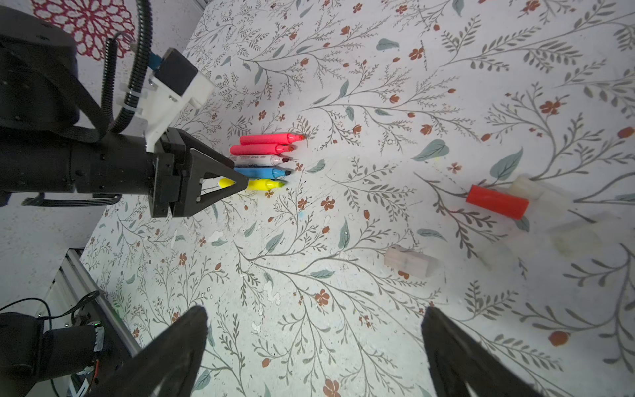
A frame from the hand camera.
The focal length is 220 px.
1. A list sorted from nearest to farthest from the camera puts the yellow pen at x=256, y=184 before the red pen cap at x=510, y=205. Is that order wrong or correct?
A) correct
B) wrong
B)
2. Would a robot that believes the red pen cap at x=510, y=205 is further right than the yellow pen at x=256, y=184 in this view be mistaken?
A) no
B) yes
A)
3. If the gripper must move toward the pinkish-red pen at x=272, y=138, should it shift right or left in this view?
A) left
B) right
A)
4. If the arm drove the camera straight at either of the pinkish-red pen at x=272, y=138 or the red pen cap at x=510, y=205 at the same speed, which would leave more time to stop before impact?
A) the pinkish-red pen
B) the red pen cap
A)
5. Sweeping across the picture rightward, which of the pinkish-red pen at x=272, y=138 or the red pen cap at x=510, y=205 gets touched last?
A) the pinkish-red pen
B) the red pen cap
B)
